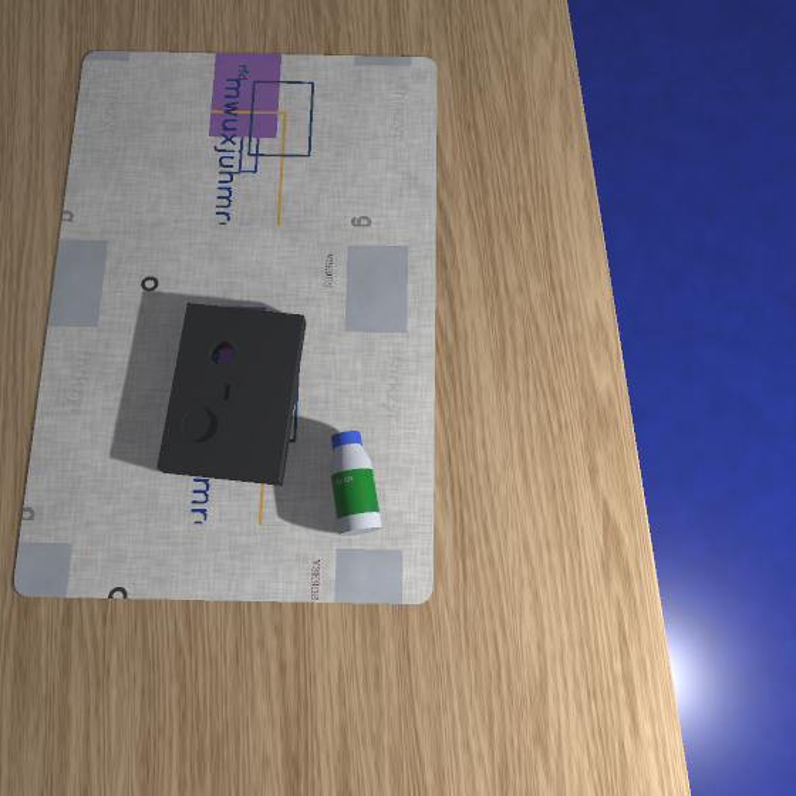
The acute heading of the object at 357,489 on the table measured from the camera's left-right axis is 80 degrees.
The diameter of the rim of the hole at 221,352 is 2.6 cm.
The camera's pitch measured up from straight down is 15 degrees.
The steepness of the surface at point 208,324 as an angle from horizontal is 0 degrees.
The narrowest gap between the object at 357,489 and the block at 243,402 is 4.5 cm.
